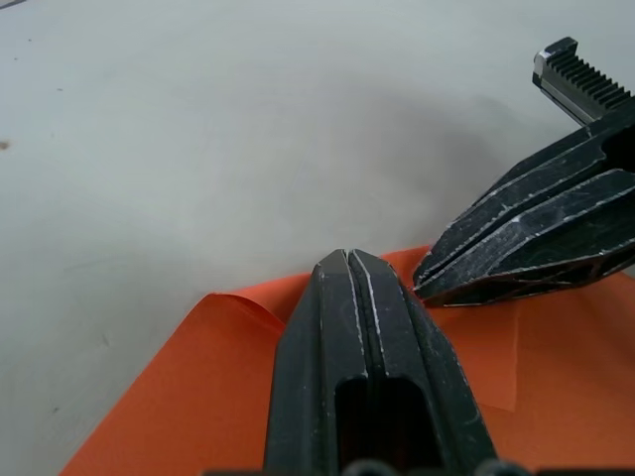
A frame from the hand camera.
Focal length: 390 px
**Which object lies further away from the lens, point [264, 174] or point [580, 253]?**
point [264, 174]

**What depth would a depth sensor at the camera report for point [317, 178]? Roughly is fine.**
13 cm

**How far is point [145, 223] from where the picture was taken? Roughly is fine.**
11 cm

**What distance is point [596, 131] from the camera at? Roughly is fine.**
9 cm

